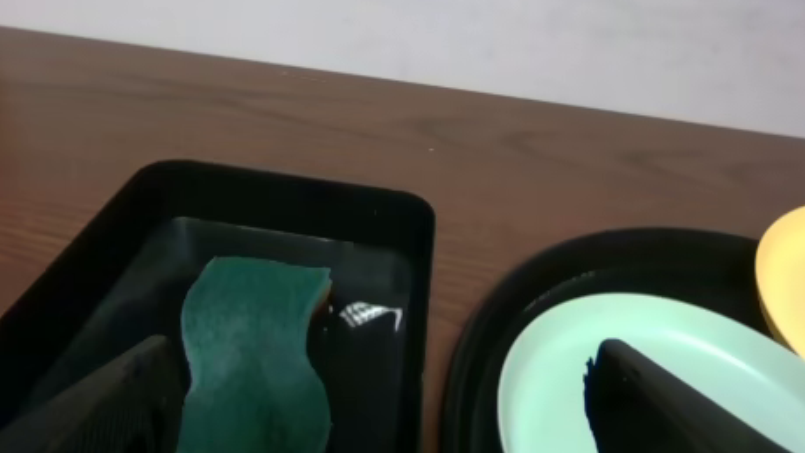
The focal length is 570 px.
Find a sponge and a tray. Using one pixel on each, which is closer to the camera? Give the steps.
Sponge: pixel (254, 427), depth ≈ 22.7 cm
Tray: pixel (193, 212), depth ≈ 38.1 cm
Comparison: 22.7 < 38.1
Answer: sponge
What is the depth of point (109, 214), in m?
0.322
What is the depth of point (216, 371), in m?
0.248
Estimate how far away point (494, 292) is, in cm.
32.8
